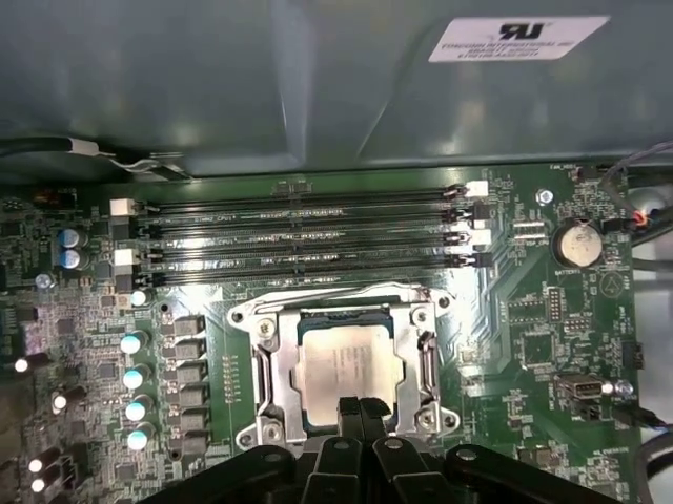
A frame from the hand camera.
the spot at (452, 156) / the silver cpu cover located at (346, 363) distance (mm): 103
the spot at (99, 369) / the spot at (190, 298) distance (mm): 50
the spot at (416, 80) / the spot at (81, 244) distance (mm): 155
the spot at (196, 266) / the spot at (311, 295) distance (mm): 53
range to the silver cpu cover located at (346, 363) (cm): 18.2
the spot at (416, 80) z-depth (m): 0.100
